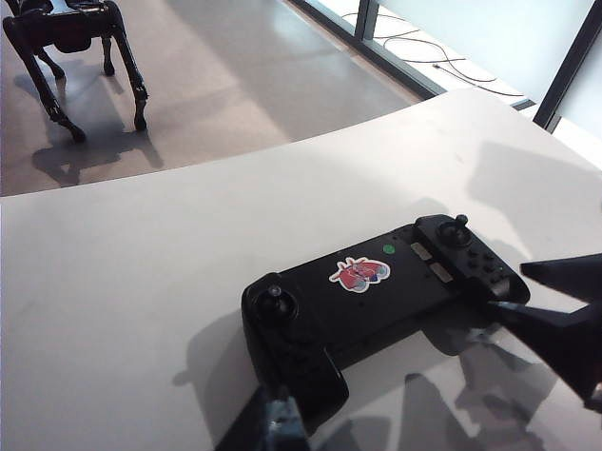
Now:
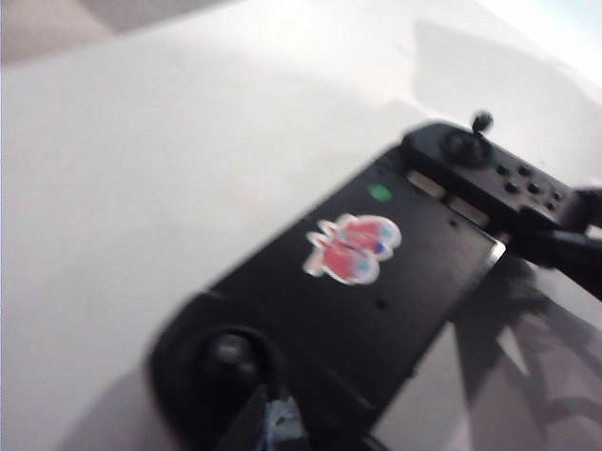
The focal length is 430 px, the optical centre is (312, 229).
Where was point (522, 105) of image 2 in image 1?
[543, 208]
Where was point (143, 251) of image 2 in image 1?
[266, 255]
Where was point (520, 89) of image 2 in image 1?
[546, 198]
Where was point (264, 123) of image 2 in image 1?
[345, 202]
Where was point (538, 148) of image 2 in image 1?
[544, 238]
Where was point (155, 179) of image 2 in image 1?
[279, 224]
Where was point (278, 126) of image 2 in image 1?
[352, 205]
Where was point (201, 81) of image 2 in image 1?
[315, 178]
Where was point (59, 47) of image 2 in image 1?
[248, 157]
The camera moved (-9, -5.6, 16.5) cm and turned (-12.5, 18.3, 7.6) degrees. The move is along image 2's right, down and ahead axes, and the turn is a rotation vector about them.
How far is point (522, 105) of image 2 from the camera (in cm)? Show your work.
In image 1: (543, 208)
Lens distortion: small
Without the rotation = (543, 208) rotated by (12.5, -18.3, -7.6) degrees = (382, 98)
Parallax in x = 382 − 522 = -140 px
Pixels from centre = 382 − 312 = 70 px
Depth = (focal length × move right − pixels from centre × move ahead) / parallax = (430 × (-9) − 70 × 16.5) / (-140) = (-3870 − 1155) / (-140) = -5025 / (-140) = 35.9 cm
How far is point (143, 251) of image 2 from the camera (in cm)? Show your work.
In image 1: (266, 255)
Lens distortion: small
Without the rotation = (266, 255) rotated by (12.5, -18.3, -7.6) degrees = (113, 174)
Parallax in y = 174 − 251 = -77 px
Pixels from centre = 174 − 229 = -55 px
Depth = (focal length × move down − pixels from centre × move ahead) / parallax = (430 × (-5.6) − (-55) × 16.5) / (-77) = (-2408 − (-907.5)) / (-77) = -1500.5 / (-77) = 19.5 cm
